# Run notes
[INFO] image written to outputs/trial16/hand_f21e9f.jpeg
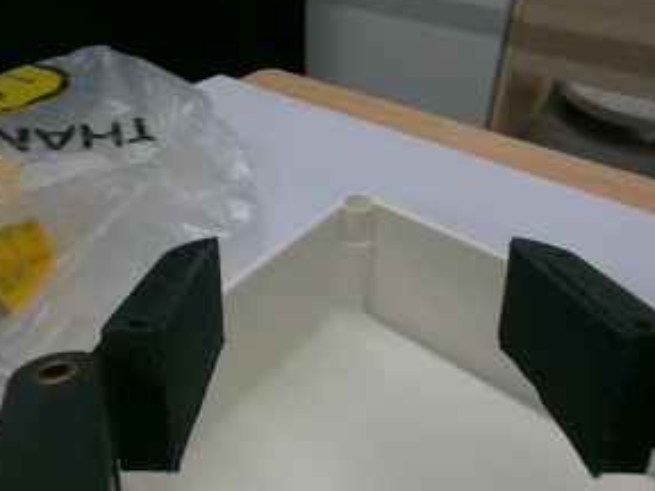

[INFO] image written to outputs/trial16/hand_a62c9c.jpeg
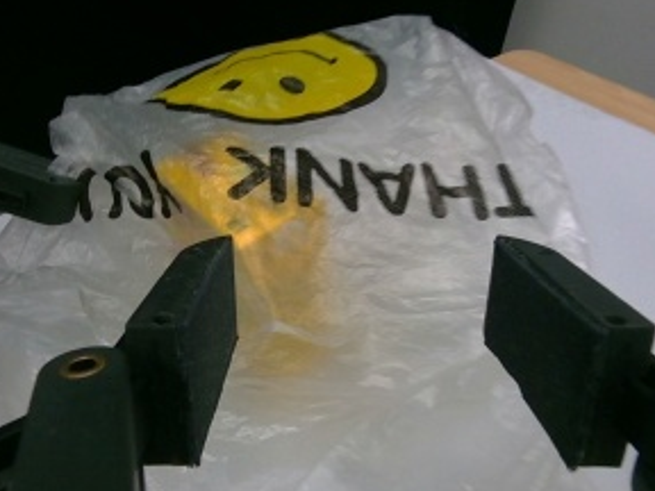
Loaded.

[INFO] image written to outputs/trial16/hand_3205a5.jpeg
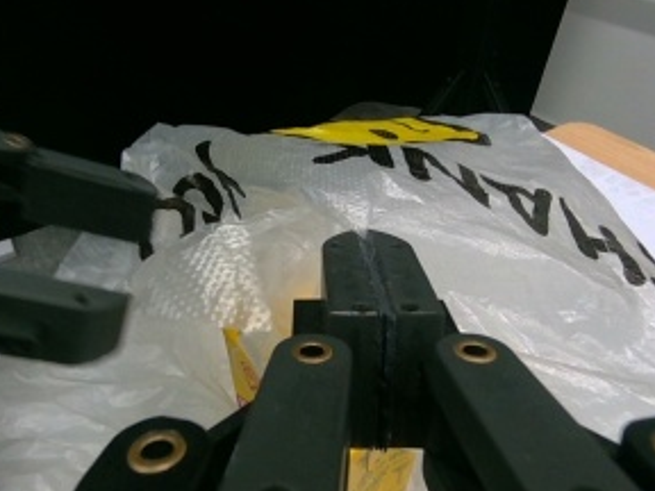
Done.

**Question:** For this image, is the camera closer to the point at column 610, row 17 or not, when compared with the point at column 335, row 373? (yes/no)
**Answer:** no

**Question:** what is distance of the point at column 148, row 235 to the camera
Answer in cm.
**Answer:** It's roughly 16.9 cm from the lens.

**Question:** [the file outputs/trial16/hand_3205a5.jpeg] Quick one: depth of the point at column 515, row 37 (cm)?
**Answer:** Maybe 123.9 cm.

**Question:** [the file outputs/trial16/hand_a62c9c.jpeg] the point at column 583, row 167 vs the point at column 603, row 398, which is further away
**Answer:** The point at column 583, row 167 is further away.

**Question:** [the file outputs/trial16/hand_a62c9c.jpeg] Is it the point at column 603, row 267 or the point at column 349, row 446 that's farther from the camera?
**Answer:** The farther one is the point at column 603, row 267.

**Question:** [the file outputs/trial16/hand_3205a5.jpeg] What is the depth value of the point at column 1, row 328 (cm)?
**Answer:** Depth: 11.3 cm.

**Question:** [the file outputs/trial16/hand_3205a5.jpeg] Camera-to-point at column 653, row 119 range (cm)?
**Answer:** 132.2 cm.

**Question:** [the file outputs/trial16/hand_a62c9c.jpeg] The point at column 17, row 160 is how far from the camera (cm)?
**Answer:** That's 20.5 cm.

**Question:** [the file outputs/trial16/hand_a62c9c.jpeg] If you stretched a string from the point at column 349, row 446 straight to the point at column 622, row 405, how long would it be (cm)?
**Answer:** Estimated: 16.7 cm.

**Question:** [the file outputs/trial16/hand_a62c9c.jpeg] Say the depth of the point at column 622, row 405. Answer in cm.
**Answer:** It's about 7.3 cm away.

